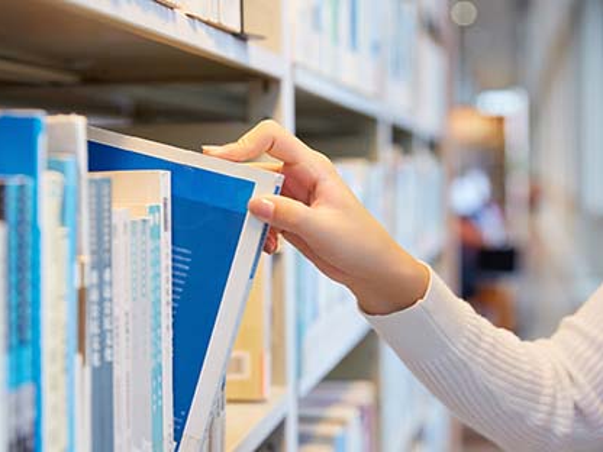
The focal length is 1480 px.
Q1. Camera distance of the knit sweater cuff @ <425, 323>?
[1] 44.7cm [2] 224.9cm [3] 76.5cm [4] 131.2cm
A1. 4

